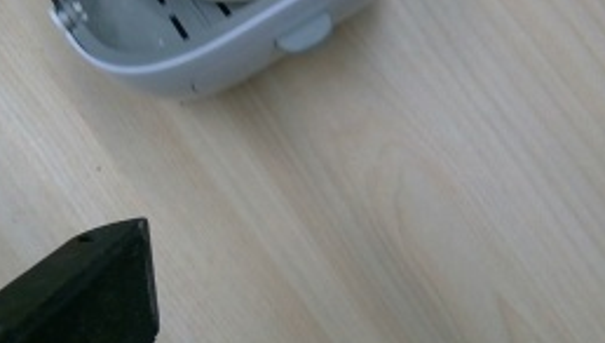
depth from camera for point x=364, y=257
21.3 cm
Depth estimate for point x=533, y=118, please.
21.9 cm
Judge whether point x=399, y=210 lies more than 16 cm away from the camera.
yes
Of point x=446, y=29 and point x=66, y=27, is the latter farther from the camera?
no
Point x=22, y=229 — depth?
21.3 cm
